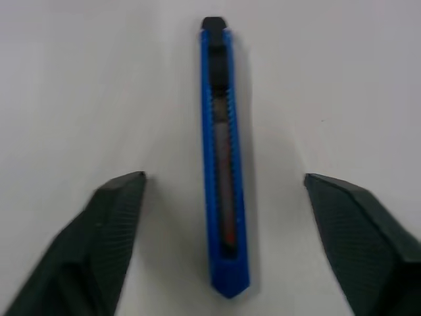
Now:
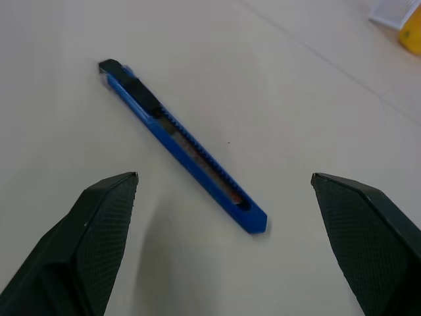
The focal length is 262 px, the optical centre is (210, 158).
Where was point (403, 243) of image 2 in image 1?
on the gripper
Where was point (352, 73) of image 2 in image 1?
out of view
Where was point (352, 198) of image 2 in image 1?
on the gripper
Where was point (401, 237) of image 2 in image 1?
on the gripper
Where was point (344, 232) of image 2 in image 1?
on the gripper
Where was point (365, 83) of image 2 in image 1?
out of view
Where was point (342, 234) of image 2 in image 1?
on the gripper
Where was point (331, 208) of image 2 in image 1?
on the gripper
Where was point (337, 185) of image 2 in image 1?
on the gripper
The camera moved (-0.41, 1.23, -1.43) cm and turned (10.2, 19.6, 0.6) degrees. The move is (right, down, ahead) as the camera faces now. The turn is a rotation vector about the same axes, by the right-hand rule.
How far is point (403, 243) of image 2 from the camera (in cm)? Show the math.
In image 1: it moves with the camera, so can't triangulate
Estimated depth ≈ 5.8 cm
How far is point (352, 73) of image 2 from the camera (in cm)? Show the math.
In image 1: out of view, so can't triangulate
Estimated depth ≈ 25.1 cm
